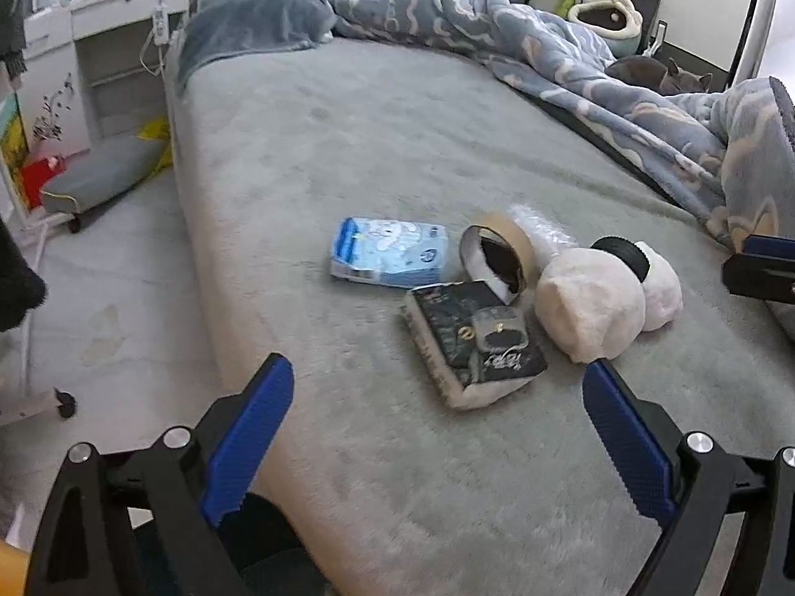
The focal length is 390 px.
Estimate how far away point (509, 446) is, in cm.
16.9
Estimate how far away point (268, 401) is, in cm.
9.2
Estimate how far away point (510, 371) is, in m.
0.181
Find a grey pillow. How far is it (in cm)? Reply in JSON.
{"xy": [255, 17], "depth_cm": 74.7}
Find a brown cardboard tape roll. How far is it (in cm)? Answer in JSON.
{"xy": [509, 277], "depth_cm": 24.6}
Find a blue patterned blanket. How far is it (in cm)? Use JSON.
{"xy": [729, 155], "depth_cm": 31.3}
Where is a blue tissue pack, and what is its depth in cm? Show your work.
Location: (377, 252)
Endpoints: (332, 248), (445, 258)
Size in pixels = sqrt((445 - 332)^2 + (258 - 248)^2) = 113 px
True size ≈ 7.3 cm
Depth = focal length * true size / size in pixels = 390 * 7.3 / 113 = 25.2 cm
